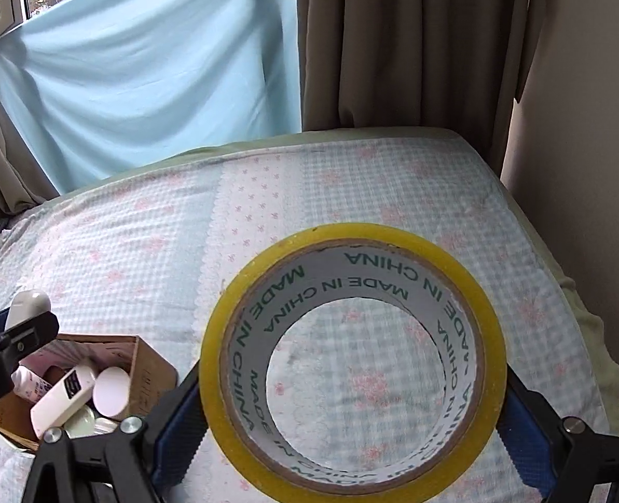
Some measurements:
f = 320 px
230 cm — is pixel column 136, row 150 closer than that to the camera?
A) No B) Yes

B

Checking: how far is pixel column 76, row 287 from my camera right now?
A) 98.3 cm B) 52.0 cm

B

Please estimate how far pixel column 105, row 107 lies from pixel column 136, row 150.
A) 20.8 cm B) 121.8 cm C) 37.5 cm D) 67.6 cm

A

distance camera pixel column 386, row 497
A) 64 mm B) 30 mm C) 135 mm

A

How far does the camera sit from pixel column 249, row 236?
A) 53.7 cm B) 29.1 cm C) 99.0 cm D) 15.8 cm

A

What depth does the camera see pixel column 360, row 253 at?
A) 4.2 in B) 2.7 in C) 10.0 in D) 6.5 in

A

